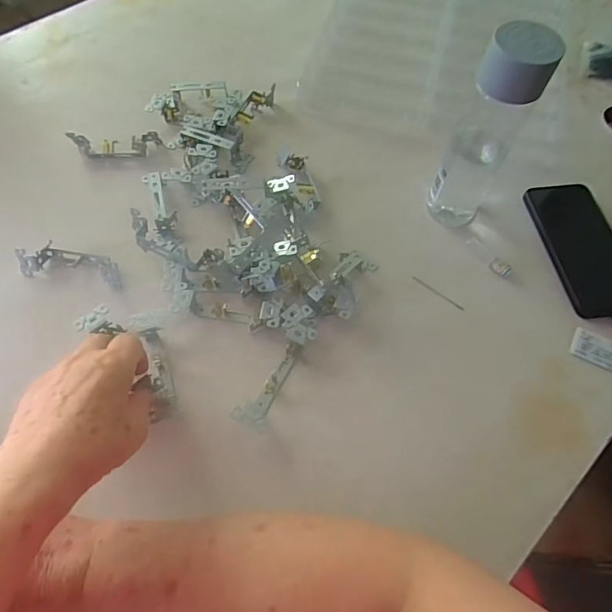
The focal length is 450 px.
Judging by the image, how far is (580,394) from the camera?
42.2cm

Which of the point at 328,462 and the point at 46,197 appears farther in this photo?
the point at 46,197

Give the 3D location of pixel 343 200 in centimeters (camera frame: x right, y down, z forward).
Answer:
(4.4, -12.3, 52.3)

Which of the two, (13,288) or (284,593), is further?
(13,288)

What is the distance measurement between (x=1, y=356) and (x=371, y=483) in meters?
0.370

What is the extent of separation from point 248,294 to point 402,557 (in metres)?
0.270

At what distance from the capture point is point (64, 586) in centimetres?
30.0

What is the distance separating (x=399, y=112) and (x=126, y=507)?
0.537 metres

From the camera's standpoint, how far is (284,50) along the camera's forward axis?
2.075 ft

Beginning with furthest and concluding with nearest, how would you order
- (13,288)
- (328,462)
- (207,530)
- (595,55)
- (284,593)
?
(595,55), (13,288), (328,462), (207,530), (284,593)

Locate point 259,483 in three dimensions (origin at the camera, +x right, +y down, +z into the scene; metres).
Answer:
(-0.039, 0.151, 0.386)

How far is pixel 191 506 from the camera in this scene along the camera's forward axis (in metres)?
0.374

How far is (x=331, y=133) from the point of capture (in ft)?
1.881

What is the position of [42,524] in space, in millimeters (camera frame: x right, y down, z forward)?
(-145, 120, 249)

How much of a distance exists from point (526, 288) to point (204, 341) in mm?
333

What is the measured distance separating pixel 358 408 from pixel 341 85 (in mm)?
438

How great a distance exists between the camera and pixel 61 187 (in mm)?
530

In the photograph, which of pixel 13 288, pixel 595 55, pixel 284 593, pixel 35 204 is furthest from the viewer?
pixel 595 55

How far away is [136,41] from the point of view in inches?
25.37

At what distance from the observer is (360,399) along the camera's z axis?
0.409 meters

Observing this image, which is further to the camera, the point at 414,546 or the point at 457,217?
the point at 457,217

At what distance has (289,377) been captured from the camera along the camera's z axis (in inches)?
16.66

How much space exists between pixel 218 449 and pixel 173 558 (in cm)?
9.8
